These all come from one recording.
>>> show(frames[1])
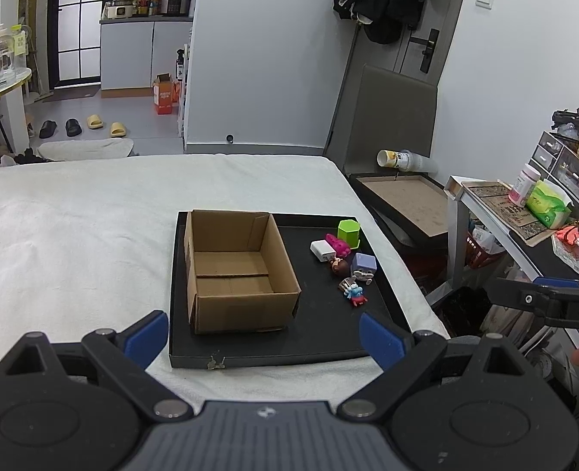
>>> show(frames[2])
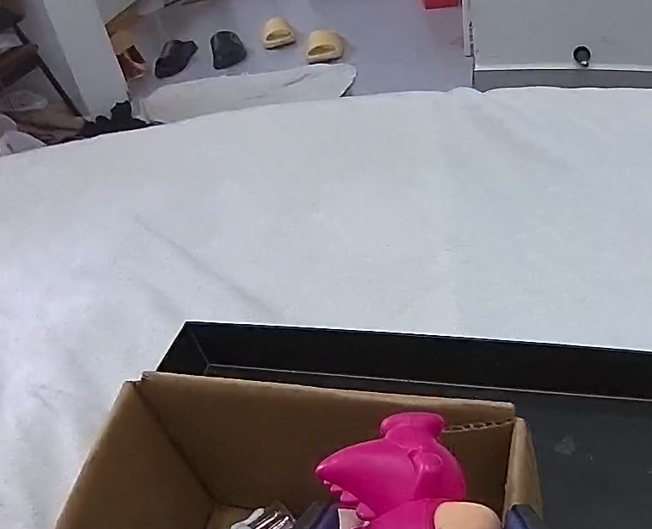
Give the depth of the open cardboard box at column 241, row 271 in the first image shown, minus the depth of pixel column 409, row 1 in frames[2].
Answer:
-157.0 cm
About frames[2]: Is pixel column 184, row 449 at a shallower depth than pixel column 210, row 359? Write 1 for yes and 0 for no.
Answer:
1
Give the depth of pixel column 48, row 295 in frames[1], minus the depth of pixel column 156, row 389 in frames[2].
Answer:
20.8 cm
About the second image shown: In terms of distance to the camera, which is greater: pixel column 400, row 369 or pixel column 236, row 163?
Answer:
Pixel column 236, row 163
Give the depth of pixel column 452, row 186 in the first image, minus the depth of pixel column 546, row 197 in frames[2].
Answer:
18.1 cm
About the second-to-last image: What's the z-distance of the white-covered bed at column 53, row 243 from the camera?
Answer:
54.5 cm
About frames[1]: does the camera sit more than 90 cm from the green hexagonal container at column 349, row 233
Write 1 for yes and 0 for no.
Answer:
0
